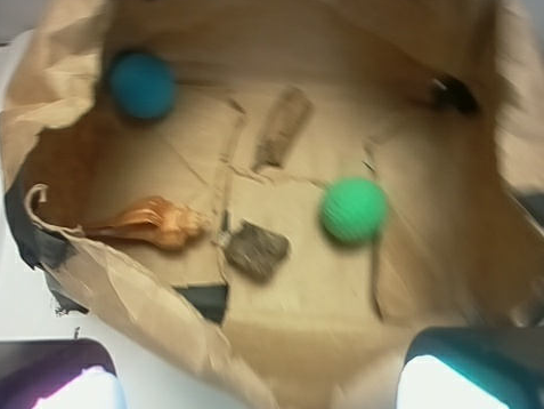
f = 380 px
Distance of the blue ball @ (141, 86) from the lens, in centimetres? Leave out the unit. 23.4
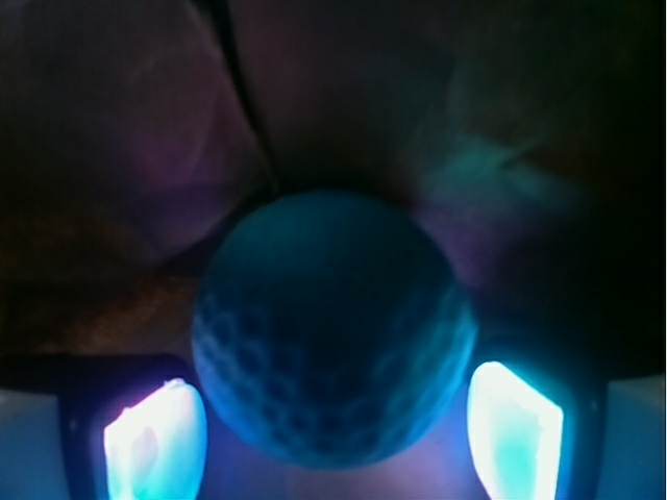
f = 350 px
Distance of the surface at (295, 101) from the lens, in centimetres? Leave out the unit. 7.2
